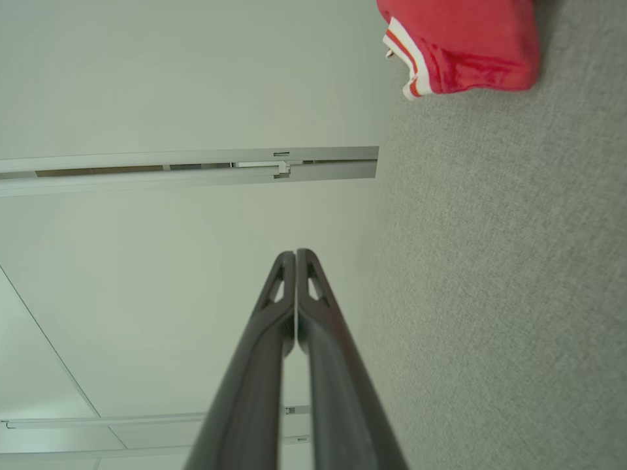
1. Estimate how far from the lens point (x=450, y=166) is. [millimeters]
It's 241 mm away.
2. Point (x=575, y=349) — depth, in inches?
It's 6.0 in away.
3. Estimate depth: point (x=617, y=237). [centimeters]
It's roughly 13.3 cm from the lens.
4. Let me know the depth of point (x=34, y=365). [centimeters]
About 103.1 cm.
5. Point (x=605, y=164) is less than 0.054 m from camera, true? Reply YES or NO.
NO
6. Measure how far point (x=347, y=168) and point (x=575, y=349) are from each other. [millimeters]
645 mm
